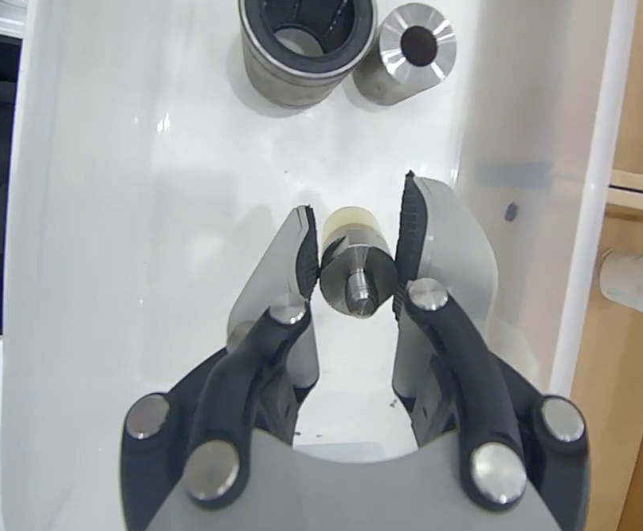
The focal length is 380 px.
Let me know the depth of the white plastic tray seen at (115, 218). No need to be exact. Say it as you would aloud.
nineteen centimetres
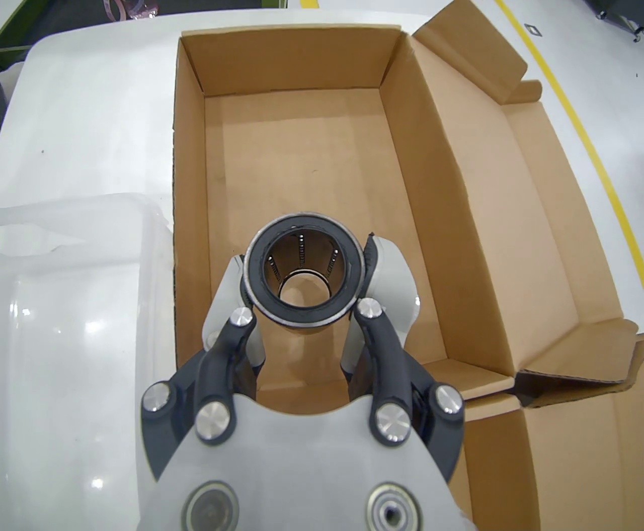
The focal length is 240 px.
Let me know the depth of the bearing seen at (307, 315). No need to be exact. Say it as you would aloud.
ten centimetres
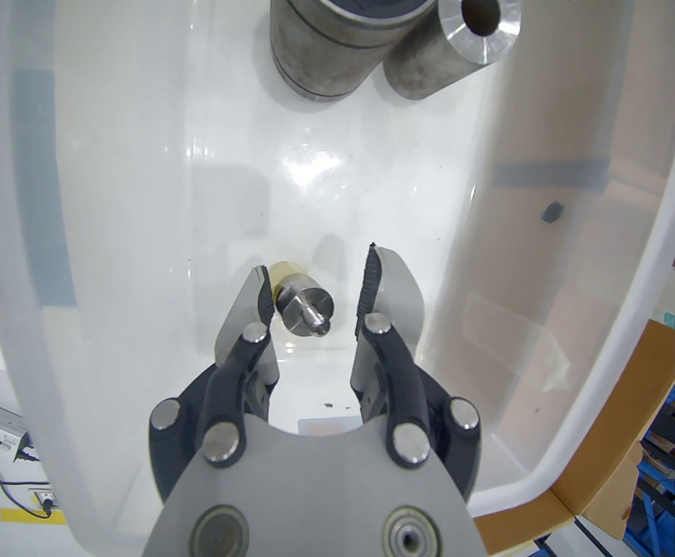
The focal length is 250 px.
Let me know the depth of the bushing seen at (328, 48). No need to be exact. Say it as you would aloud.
eight centimetres
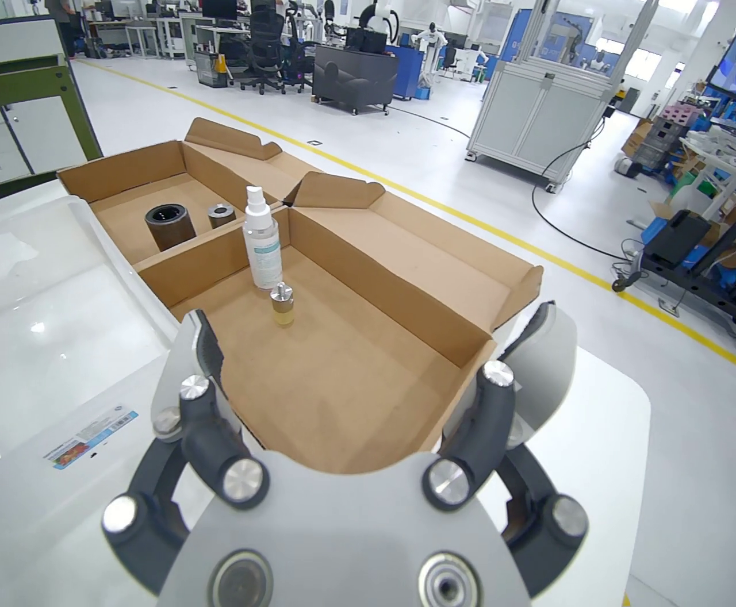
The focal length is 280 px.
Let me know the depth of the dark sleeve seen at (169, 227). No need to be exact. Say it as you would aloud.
thirty-five centimetres
